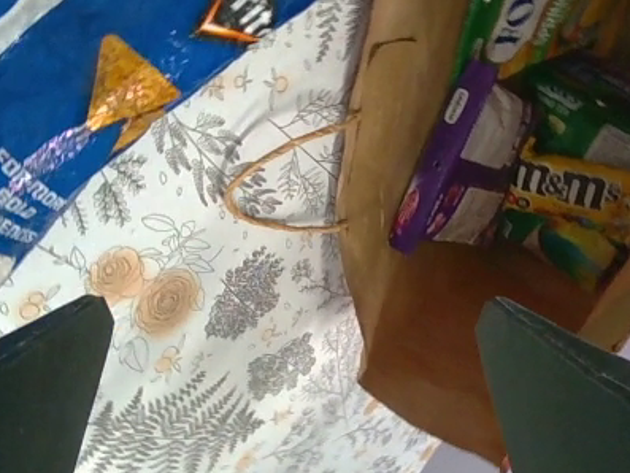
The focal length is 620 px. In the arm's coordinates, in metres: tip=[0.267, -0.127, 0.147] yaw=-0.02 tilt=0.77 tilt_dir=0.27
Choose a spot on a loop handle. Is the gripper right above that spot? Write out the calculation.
Loop handle: at (240, 178)
Going straight down, the gripper lands at: (88, 148)
Error right in the picture ≈ 0.088 m
Error up in the picture ≈ -0.069 m
Picture right, in the arm's axes = (cos(yaw), sin(yaw)) = (cos(-0.02), sin(-0.02)) = (1.000, -0.020)
Picture up, in the arm's axes = (-sin(yaw), cos(yaw)) = (0.020, 1.000)
Move = error right × picture right + error up × picture up = 0.088 × (1.000, -0.020) + (-0.069) × (0.020, 1.000) = (0.087, -0.071) m
Target = tip + move = (0.267, -0.127) + (0.087, -0.071) = (0.354, -0.198) m
Length of the move = √(0.087² + (-0.071)²) = 0.112 m
Lined up (within 0.02 m)? 0.112 ≥ 0.02, so no
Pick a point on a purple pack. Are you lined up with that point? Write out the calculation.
Purple pack: at (453, 162)
Going straight down, the gripper lands at: (88, 148)
Error right in the picture ≈ 0.245 m
Error up in the picture ≈ -0.115 m
Picture right, in the arm's axes = (cos(yaw), sin(yaw)) = (cos(-0.02), sin(-0.02)) = (1.000, -0.020)
Picture up, in the arm's axes = (-sin(yaw), cos(yaw)) = (0.020, 1.000)
Move = error right × picture right + error up × picture up = 0.245 × (1.000, -0.020) + (-0.115) × (0.020, 1.000) = (0.243, -0.120) m
Target = tip + move = (0.267, -0.127) + (0.243, -0.120) = (0.510, -0.247) m
Length of the move = √(0.243² + (-0.120)²) = 0.271 m
Lined up (within 0.02 m)? 0.271 ≥ 0.02, so no
